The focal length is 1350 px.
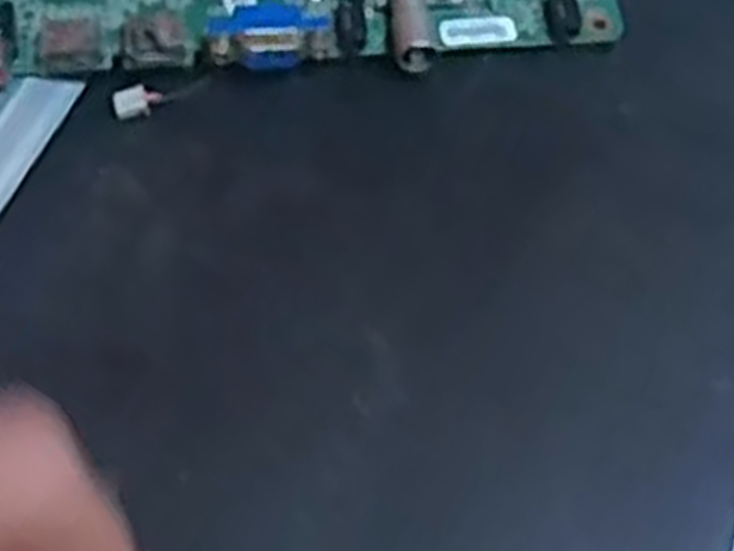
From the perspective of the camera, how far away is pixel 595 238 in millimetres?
325

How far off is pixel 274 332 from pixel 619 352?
7.9 centimetres

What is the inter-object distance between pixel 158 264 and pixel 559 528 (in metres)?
0.11

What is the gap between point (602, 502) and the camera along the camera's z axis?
0.29 metres

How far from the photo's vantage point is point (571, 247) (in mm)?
323

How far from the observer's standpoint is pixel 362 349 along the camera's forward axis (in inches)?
12.15

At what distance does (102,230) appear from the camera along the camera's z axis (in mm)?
325

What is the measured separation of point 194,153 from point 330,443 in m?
0.09

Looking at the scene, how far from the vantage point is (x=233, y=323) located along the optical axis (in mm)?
310

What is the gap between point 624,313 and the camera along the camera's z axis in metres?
0.32

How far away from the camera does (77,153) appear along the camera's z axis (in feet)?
1.11

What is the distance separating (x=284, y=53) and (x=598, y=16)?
85mm

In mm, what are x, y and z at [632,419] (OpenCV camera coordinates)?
(59, 32, 303)

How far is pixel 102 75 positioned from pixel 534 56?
112mm

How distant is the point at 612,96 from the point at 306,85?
0.258 feet

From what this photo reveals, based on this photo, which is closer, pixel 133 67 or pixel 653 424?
pixel 653 424

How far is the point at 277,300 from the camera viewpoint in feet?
1.03

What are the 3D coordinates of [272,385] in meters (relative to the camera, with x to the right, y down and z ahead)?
(-0.021, 0.024, 0.302)

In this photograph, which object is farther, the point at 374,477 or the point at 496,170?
the point at 496,170

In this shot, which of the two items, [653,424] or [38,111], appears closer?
[653,424]

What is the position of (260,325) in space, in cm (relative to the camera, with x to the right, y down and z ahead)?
(-2.4, 1.1, 31.0)
